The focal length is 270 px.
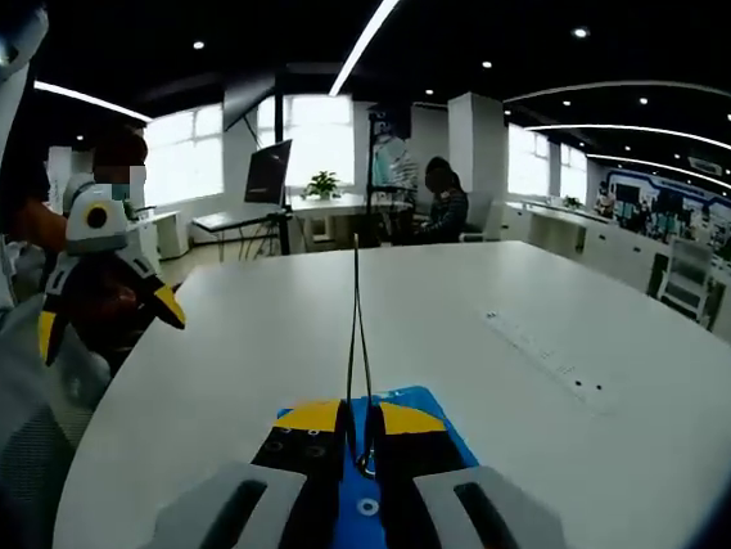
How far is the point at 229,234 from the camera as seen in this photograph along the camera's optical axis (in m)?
4.134

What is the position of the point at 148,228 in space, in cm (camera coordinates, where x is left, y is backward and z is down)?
(286.5, -270.7, -63.2)

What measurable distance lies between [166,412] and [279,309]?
0.271m

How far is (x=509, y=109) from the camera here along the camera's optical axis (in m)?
3.882

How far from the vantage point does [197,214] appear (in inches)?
153.30

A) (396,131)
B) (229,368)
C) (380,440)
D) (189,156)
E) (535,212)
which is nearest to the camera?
(380,440)

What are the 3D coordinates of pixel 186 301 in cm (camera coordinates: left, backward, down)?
(37.0, -47.3, 5.4)

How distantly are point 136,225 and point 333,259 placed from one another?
330.3cm

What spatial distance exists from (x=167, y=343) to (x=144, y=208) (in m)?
4.542

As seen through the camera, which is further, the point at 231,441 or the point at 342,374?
the point at 342,374

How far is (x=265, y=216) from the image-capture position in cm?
78.1

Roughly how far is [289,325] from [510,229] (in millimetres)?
3234

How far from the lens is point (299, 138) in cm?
393.6

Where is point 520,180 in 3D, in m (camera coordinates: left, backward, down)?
(-3.115, -4.570, -1.893)

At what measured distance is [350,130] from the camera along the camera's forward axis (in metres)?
4.101

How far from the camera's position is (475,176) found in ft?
12.325

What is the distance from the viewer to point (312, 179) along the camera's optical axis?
315.2cm

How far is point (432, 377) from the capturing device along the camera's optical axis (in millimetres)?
289

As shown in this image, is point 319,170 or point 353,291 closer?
point 353,291

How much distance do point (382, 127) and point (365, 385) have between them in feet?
6.439

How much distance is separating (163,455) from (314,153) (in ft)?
14.794

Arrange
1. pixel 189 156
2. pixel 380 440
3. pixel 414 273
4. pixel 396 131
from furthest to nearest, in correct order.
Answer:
pixel 189 156
pixel 396 131
pixel 414 273
pixel 380 440

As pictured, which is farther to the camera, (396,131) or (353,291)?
(396,131)
